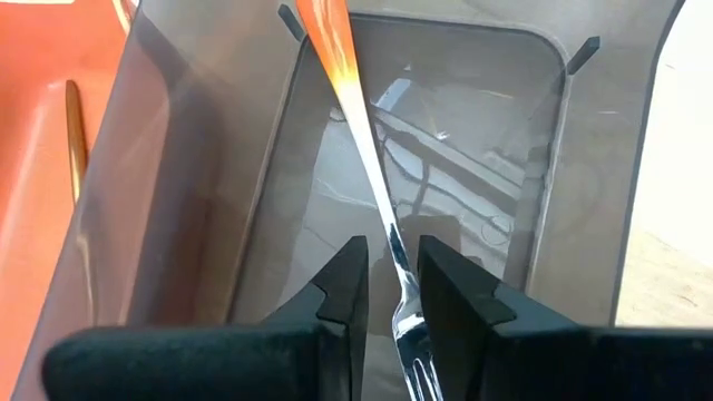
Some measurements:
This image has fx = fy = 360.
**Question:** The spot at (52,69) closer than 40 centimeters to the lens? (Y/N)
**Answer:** Y

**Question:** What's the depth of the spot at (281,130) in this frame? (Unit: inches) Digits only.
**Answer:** 6.6

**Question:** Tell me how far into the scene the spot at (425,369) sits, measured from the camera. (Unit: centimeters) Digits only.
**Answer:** 13.1

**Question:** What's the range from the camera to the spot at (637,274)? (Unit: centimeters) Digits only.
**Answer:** 13.3

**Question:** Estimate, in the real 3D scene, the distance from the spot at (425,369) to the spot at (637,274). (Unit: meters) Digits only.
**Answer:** 0.086

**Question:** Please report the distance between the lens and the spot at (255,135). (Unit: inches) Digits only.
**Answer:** 6.7

